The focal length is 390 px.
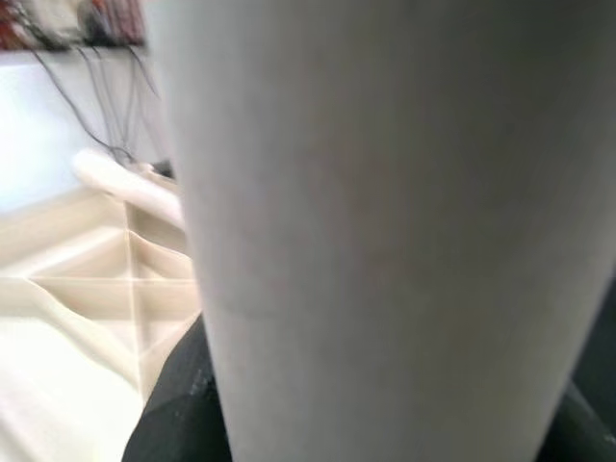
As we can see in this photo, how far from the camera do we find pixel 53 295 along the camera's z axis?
0.361 m

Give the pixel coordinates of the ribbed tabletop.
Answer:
(78, 319)

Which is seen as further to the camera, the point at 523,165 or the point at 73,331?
the point at 73,331

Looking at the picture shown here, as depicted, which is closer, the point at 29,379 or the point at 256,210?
the point at 256,210

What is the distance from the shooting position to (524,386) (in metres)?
0.056

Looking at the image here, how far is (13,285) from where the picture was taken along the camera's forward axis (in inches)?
14.74

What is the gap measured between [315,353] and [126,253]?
17.30 inches

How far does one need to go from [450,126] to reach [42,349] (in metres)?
0.372

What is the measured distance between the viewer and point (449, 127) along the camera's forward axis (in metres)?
0.039

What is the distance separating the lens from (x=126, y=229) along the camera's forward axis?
47.2cm

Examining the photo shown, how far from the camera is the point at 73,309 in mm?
352

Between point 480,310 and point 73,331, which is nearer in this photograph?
point 480,310

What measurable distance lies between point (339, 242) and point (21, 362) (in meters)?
0.352

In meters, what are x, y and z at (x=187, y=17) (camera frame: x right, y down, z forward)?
(-0.013, -0.023, 0.042)

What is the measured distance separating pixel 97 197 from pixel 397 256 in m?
0.569

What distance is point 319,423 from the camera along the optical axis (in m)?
0.057

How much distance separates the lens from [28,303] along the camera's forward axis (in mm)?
361

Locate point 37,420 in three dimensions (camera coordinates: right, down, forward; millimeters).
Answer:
(-179, 127, 256)

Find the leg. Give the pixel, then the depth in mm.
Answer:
(386, 222), 44 mm
